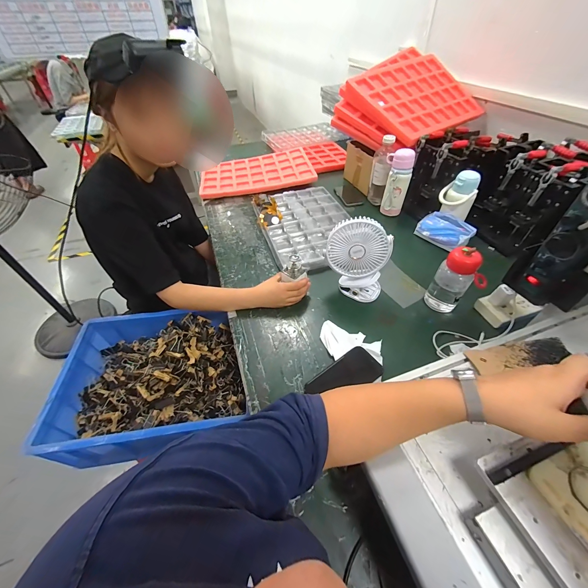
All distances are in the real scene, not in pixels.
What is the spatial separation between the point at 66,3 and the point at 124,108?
5.463 ft

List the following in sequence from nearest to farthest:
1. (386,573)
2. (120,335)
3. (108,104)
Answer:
(386,573), (108,104), (120,335)

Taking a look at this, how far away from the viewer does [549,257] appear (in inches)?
18.64

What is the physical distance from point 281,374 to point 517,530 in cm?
39.8

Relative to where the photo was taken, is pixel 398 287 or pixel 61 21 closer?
pixel 398 287

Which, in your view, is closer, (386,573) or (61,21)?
(386,573)

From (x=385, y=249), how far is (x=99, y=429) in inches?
32.69

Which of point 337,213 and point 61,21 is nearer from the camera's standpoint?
point 337,213

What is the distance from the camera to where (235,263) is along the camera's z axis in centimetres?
82.9

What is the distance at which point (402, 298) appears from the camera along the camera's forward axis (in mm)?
724

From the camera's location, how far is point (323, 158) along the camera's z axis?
4.446 ft

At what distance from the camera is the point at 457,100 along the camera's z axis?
1069 millimetres

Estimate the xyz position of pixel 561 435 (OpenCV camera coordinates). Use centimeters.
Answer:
(24.4, 12.9, 24.2)

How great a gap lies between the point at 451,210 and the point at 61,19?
7.273 feet

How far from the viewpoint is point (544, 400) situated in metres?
0.251

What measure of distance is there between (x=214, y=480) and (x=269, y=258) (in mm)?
678

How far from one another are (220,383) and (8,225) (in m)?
1.342

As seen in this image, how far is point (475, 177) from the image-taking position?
814mm

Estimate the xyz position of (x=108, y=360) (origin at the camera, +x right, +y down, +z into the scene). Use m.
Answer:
(-0.552, 0.198, 0.792)

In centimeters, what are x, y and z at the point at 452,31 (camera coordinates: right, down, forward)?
(73.4, -121.5, 122.9)

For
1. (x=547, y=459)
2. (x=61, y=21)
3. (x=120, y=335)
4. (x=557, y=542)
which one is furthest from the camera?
(x=61, y=21)

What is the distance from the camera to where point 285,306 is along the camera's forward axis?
0.687 metres

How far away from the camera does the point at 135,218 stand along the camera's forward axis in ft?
2.237
